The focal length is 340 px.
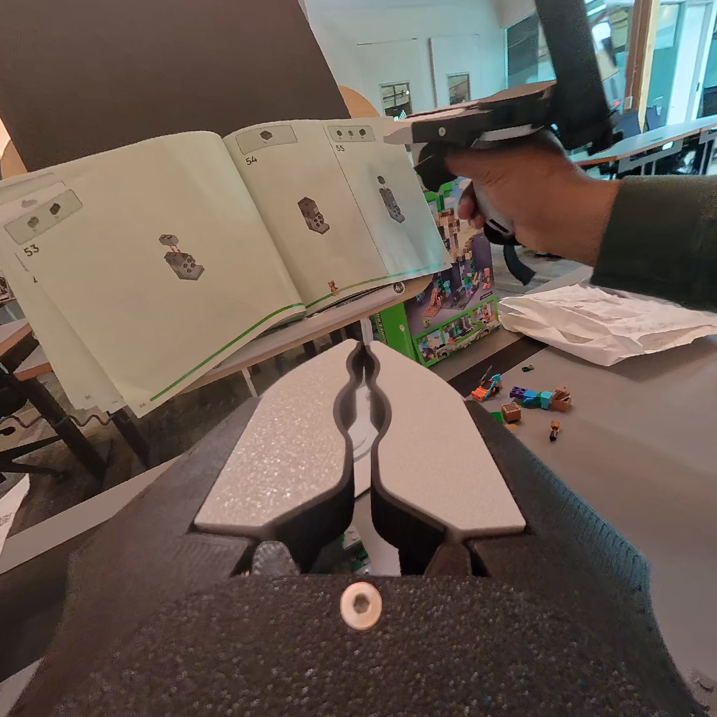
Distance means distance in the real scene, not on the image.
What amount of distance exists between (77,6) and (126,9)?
0.035 metres

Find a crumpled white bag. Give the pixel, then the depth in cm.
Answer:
(609,322), 45.3 cm

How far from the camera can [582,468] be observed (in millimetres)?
309

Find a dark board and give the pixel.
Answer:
(135,48)

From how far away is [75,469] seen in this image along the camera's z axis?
5.999ft

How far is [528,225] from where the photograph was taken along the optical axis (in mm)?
275

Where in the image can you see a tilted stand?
(347, 309)

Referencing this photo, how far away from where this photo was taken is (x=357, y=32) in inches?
164.40

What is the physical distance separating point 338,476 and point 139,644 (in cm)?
3.9

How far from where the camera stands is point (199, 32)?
32.8 cm

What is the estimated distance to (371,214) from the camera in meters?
0.354

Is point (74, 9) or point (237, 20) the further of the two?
point (237, 20)

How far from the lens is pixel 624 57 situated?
13.524 ft

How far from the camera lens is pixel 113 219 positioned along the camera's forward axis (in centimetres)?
27.1

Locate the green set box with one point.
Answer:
(449, 313)

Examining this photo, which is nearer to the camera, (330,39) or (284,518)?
(284,518)

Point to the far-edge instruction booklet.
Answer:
(148, 260)

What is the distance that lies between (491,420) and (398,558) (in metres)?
0.241

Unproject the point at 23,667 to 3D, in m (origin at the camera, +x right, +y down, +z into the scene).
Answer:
(-0.264, 0.245, 0.272)

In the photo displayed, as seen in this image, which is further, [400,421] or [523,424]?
[523,424]

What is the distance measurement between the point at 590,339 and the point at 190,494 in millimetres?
529

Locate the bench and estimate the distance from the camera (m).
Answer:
[649, 469], 0.293 m

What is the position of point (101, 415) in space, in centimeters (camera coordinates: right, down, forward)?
(-166.8, 38.0, 229.2)
